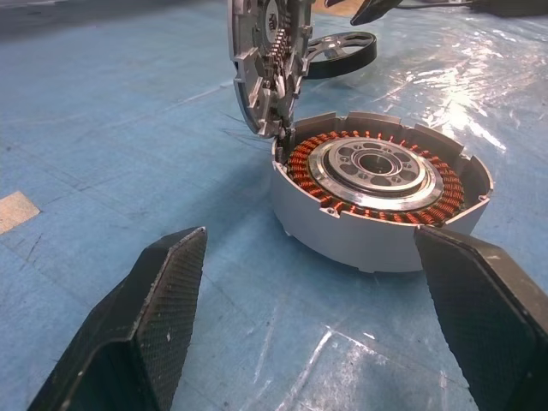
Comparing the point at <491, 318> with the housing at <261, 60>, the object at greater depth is the housing at <261, 60>.
